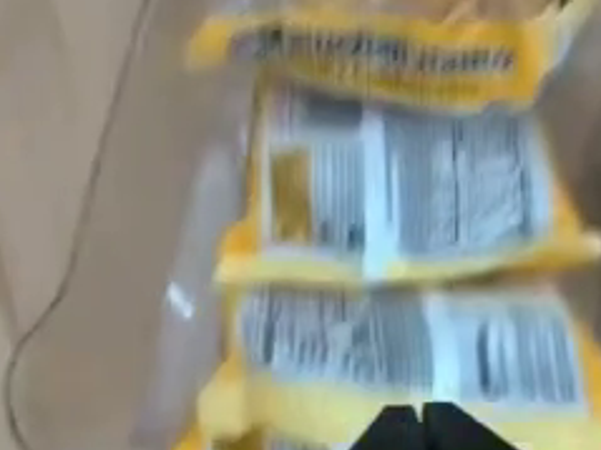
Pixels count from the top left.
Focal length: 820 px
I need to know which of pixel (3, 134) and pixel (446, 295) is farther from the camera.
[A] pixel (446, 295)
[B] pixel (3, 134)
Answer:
[B] pixel (3, 134)
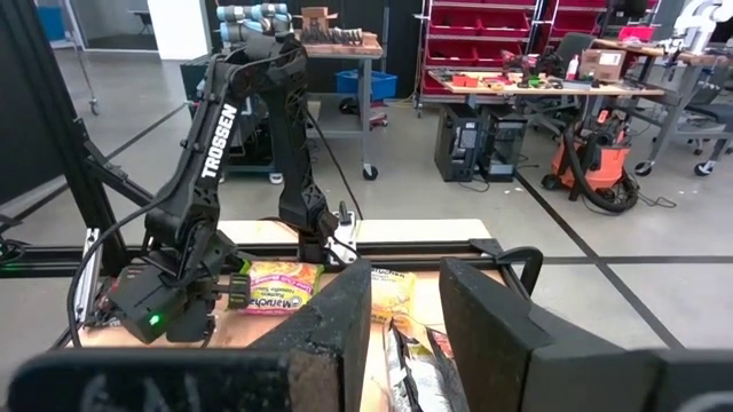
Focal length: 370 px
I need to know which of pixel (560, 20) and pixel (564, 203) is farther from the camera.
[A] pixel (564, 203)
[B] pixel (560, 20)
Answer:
[B] pixel (560, 20)
